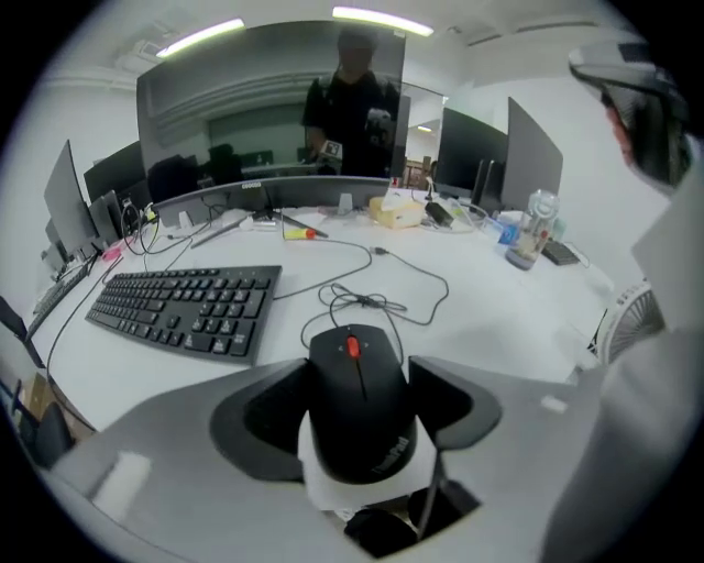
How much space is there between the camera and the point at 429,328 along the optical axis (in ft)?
0.572

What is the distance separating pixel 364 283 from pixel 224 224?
1.345 feet

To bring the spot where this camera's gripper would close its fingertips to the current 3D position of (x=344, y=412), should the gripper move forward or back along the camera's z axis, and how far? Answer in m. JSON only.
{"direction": "back", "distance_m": 0.029}

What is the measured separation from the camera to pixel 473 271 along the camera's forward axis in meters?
0.272

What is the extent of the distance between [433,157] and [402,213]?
324.3 cm

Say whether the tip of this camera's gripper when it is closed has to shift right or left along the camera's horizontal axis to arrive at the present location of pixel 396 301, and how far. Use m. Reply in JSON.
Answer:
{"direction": "right", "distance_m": 0.046}

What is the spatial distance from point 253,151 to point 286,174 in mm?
83

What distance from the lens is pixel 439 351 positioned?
151mm

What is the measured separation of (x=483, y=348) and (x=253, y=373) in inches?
8.53

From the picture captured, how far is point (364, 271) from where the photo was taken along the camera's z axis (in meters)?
0.251

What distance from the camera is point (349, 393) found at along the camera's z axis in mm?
90

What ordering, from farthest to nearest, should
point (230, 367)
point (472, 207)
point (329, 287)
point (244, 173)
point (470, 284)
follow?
point (472, 207), point (244, 173), point (470, 284), point (329, 287), point (230, 367)

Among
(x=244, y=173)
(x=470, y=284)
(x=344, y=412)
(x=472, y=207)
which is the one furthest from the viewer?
(x=472, y=207)

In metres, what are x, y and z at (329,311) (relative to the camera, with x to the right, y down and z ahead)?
(-0.028, 0.036, 0.186)

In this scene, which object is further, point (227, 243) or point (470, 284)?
point (227, 243)

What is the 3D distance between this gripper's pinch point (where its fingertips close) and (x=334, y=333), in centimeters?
2.7

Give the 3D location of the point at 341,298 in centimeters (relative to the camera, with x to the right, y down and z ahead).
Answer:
(-1.6, 2.3, 20.3)

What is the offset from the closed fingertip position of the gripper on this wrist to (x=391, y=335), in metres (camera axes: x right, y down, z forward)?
(0.031, 0.005, 0.056)

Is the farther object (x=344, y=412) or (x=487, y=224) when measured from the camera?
(x=487, y=224)

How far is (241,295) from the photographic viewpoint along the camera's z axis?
0.162 m

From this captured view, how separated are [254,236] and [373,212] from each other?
30.5 cm

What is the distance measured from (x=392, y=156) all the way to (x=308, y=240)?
0.841ft

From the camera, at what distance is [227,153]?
237 millimetres

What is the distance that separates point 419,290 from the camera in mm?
223

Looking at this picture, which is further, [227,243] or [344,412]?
[227,243]

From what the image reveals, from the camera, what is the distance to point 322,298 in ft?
0.662

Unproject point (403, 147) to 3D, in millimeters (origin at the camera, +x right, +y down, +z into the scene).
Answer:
(203, -551, 568)
